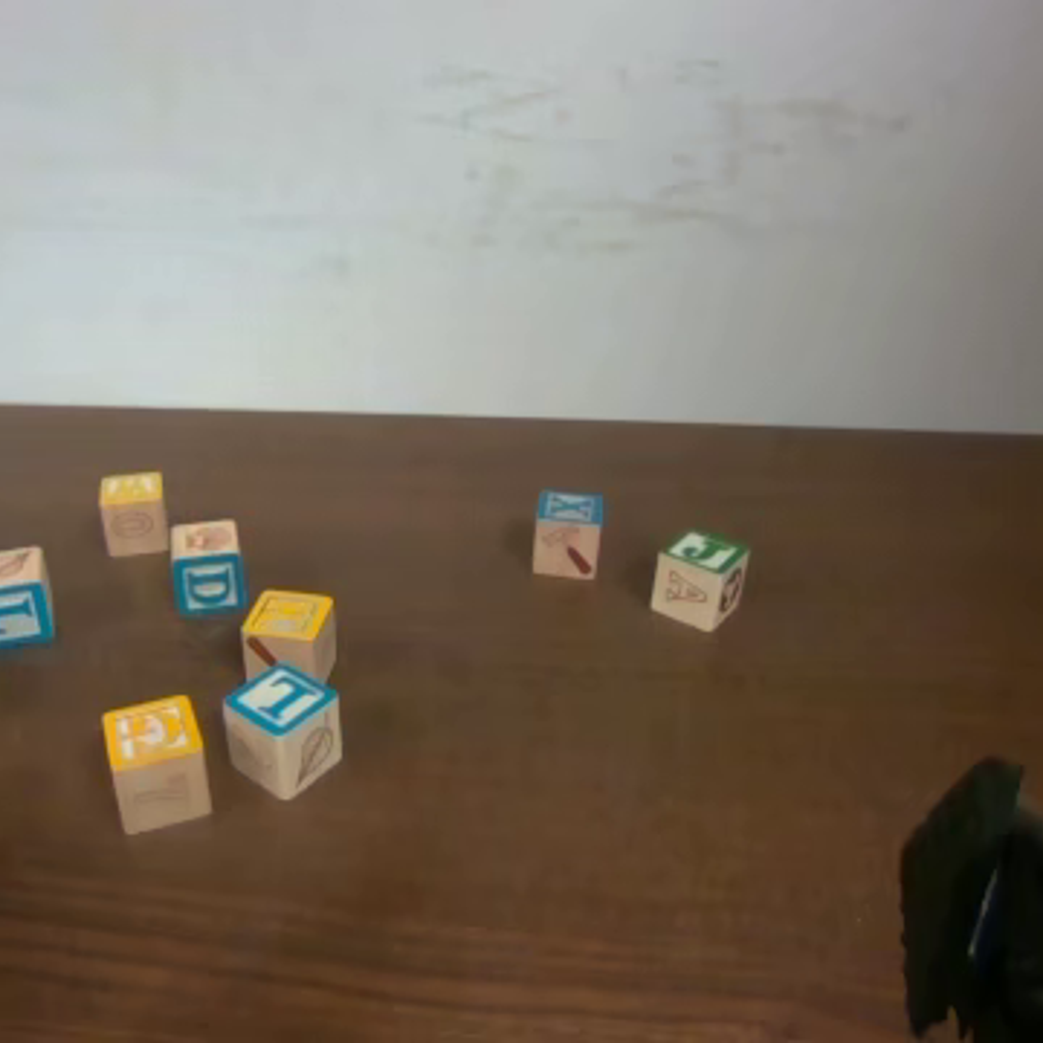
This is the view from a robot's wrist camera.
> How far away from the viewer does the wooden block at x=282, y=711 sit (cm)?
Estimated at 33.2cm.
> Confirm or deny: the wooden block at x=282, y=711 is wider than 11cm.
no
